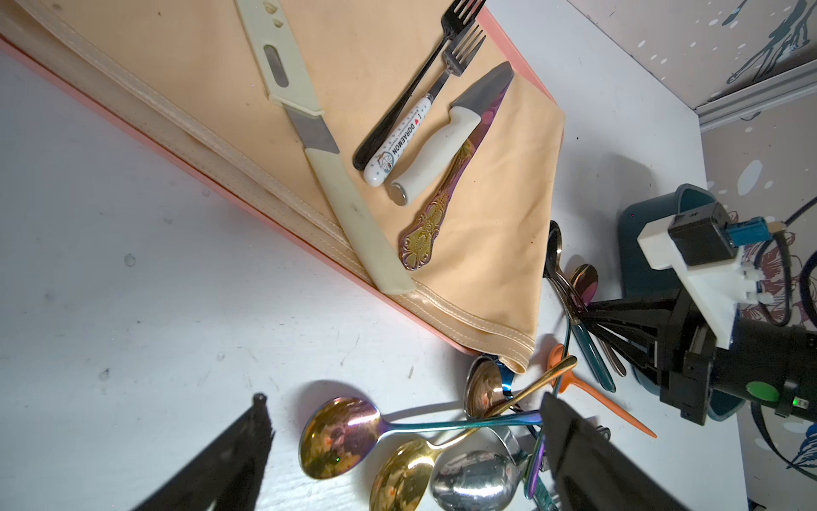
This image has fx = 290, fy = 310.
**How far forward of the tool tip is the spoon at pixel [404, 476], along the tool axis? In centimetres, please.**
Approximately 3.7 centimetres.

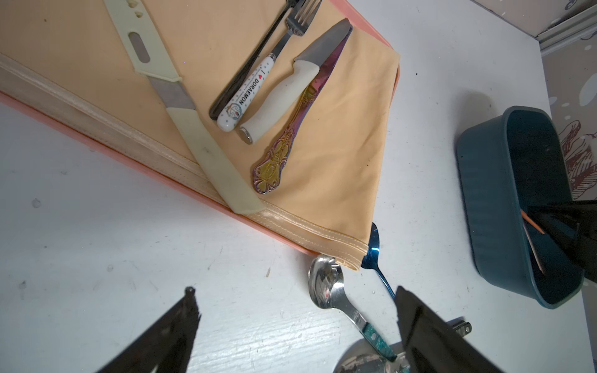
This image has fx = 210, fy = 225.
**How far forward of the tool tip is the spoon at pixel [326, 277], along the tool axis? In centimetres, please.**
Approximately 7.3 centimetres.

